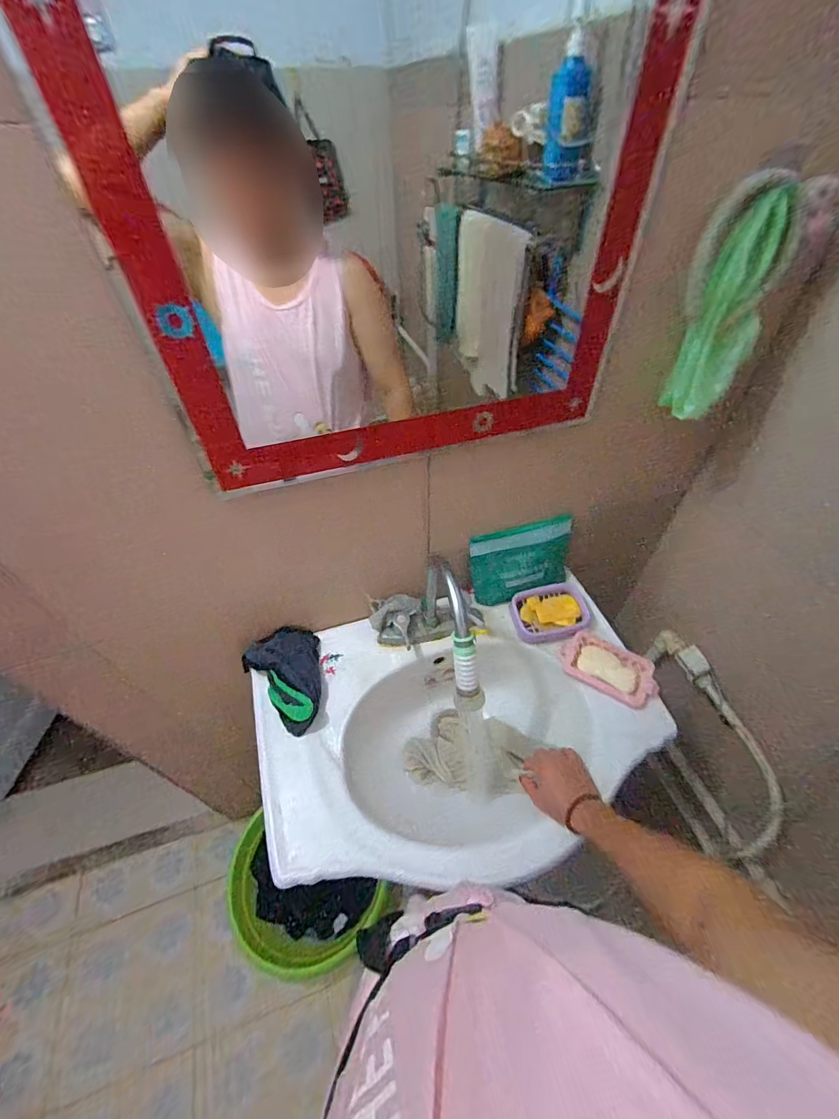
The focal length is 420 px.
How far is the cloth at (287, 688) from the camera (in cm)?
68.4
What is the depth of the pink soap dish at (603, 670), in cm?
69.9
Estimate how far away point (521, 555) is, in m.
0.745
